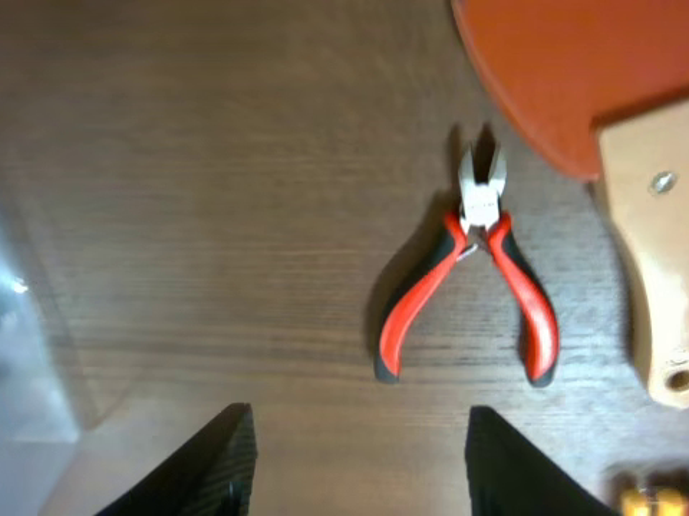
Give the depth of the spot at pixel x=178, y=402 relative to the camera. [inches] 9.6 in, roughly.
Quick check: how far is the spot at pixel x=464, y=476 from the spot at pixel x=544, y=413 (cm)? Approximately 5.8 cm.
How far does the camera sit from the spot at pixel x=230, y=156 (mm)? The spot at pixel x=230, y=156 sits about 182 mm away.
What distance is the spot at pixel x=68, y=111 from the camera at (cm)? 18.1 cm from the camera.
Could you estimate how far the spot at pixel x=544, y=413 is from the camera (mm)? About 222 mm.
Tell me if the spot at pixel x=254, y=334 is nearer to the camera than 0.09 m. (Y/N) N
